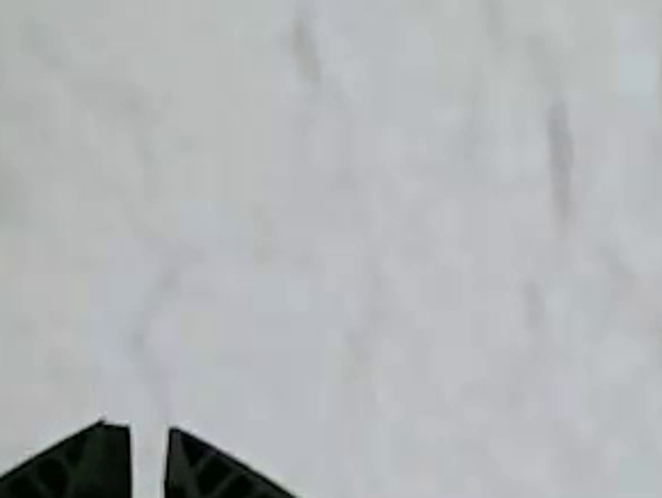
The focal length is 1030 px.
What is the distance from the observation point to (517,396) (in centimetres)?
17.9

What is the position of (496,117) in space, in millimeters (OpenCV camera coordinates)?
(25, -20, 167)

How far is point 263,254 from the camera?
16.8 centimetres

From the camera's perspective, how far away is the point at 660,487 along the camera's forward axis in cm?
18.6

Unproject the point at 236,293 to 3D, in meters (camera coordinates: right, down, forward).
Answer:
(-0.015, 0.007, 0.169)

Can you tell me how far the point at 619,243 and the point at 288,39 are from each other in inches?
2.45

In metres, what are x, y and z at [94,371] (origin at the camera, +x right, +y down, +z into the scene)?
(-0.040, 0.021, 0.170)

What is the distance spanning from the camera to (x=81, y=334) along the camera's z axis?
0.168 m

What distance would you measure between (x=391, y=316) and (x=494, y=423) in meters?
0.026

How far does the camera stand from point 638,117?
0.169m

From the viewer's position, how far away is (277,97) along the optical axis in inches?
6.40

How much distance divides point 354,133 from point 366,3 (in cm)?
1.9

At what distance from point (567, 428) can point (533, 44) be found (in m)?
0.064

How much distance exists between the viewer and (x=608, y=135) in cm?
16.9

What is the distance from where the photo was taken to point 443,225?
17.0 centimetres

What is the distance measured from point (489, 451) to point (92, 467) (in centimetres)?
8.5

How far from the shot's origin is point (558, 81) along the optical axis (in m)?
0.166

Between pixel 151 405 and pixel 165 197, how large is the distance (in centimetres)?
3.6
